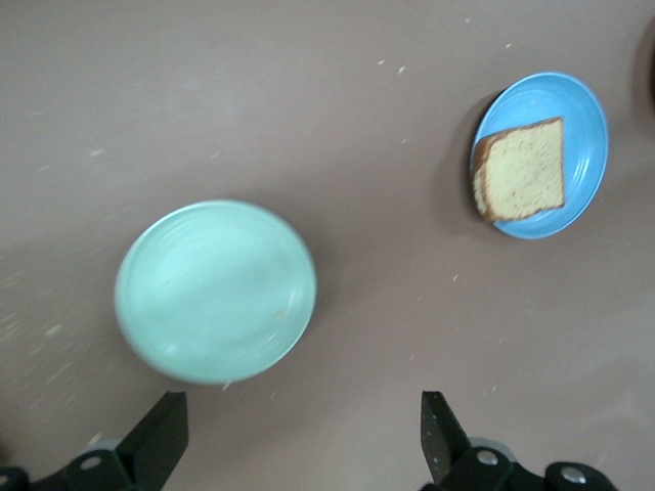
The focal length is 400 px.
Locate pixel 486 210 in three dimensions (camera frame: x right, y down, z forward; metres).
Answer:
(0.181, -0.046, 0.459)

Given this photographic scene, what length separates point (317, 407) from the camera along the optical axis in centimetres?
50.3

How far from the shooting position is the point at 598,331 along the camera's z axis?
60.3 cm

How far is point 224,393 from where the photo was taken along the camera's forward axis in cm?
46.6

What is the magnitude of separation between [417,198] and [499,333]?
0.237 m

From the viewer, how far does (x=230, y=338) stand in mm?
446

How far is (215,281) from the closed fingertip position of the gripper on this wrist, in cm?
28.9

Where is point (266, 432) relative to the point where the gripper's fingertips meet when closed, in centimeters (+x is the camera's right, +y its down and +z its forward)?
(-6.9, 16.5, 32.7)

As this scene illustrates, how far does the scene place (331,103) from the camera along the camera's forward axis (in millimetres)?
425

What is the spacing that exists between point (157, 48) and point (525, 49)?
1.354ft

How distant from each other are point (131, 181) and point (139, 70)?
105 mm

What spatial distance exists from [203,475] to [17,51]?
0.484 metres

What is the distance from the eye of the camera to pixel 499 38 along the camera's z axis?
459 mm

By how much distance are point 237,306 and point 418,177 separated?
25.7cm

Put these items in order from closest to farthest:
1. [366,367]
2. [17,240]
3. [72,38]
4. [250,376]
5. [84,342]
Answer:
[72,38] < [17,240] < [84,342] < [250,376] < [366,367]

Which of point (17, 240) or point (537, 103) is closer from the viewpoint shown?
point (17, 240)

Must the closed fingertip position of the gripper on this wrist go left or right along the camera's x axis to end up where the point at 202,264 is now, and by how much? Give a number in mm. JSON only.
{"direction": "left", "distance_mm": 126}

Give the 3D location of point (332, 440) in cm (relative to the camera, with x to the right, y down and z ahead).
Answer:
(0.2, 25.1, 51.9)

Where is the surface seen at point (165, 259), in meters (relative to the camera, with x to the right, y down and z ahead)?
(-0.171, 0.010, 0.408)

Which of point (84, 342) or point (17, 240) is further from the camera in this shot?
point (84, 342)

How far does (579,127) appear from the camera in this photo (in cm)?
49.6

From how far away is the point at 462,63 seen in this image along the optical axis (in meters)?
0.454

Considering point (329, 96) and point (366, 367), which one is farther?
point (366, 367)

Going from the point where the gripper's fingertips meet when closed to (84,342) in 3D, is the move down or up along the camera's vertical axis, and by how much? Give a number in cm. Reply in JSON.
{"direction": "down", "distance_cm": 3.5}

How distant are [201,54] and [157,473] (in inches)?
14.71

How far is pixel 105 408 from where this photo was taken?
1.419 ft

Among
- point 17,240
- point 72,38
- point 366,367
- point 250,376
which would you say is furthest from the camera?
point 366,367
